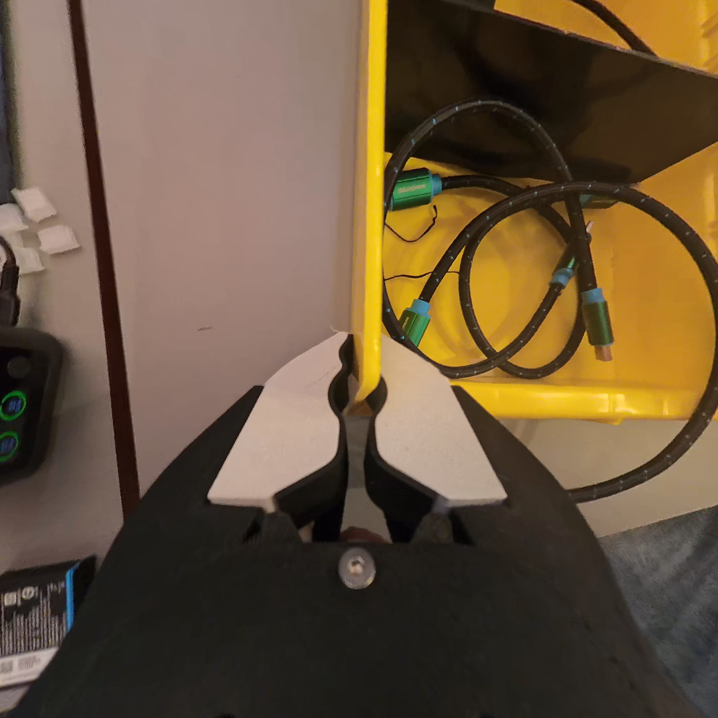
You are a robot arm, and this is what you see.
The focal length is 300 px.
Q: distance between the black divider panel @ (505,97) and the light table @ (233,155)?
approx. 14.7 cm
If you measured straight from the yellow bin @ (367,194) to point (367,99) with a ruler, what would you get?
approx. 3.2 cm
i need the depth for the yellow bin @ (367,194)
approx. 9.4 cm
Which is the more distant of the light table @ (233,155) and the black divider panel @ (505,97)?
the light table
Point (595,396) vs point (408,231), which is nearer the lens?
point (595,396)
